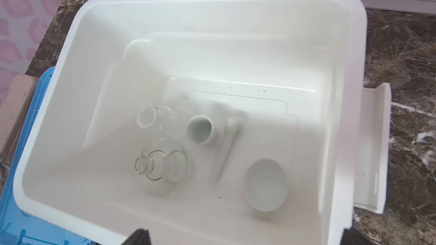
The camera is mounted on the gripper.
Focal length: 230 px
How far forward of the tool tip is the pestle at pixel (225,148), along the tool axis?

The approach-axis offset between the TCP and the pestle at pixel (225,148) is 23.2 centimeters.

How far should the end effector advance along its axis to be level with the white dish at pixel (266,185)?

In the pointing direction, the distance still to close between the jaws and the white dish at pixel (266,185) is 17.6 centimeters.

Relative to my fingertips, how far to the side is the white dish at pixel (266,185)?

To be in line with the white dish at pixel (266,185), the fingertips should slide 3.3 centimeters to the right.

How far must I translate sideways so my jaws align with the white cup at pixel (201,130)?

The arm's lateral step to align the jaws with the white cup at pixel (201,130) is 6.0 centimeters to the left.

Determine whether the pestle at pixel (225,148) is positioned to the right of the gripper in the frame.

no

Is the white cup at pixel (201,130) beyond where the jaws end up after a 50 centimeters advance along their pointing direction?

no

